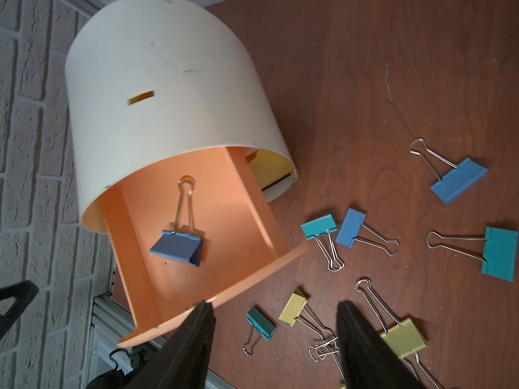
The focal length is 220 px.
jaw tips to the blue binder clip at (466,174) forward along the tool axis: 18 cm
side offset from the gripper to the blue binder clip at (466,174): right by 22 cm
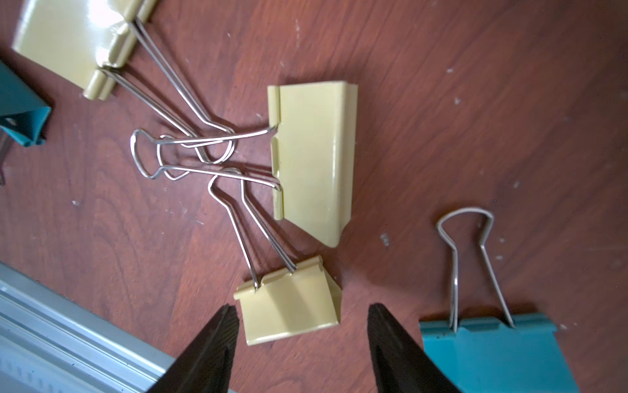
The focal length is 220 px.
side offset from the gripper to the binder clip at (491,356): right by 8 cm
